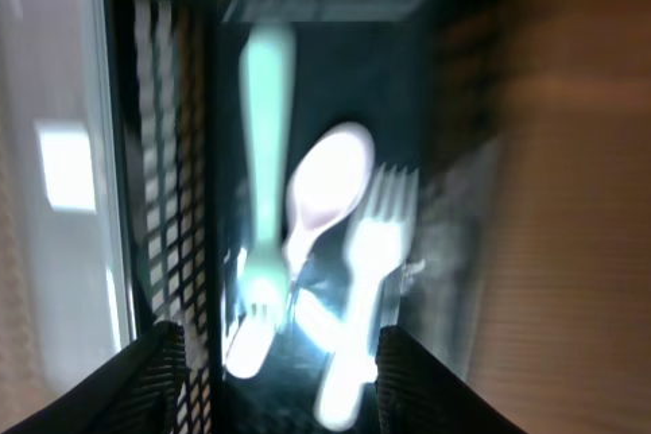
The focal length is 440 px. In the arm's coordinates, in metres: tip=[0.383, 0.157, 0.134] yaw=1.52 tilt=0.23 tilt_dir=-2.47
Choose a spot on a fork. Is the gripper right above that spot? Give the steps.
Fork: at (379, 239)
Going straight down, the gripper lands at: (318, 203)
Error right in the image ~ 0.031 m
Error up in the image ~ -0.020 m
Image right, in the arm's axes = (cos(yaw), sin(yaw)) = (cos(1.52), sin(1.52)) = (0.051, 0.999)
Image up, in the arm's axes = (-sin(yaw), cos(yaw)) = (-0.999, 0.051)
Move = error right * image right + error up * image up = 0.031 * (0.051, 0.999) + (-0.020) * (-0.999, 0.051) = (0.022, 0.030) m
Target = tip + move = (0.383, 0.157) + (0.022, 0.030) = (0.405, 0.187) m
Distance to move = sqrt(0.022**2 + 0.030**2) = 0.037 m
Lined up (within 0.02 m)? 0.037 >= 0.02, so no
